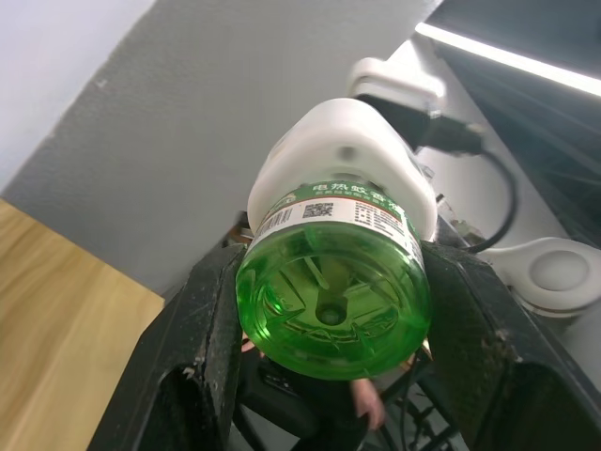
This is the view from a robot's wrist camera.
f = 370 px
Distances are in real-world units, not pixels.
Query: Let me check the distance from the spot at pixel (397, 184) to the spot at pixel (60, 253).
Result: 50.2 cm
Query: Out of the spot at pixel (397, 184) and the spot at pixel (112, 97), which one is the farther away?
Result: the spot at pixel (112, 97)
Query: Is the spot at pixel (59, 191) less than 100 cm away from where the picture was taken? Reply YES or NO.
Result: YES
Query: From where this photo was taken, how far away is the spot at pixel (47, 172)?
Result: 64.6 cm
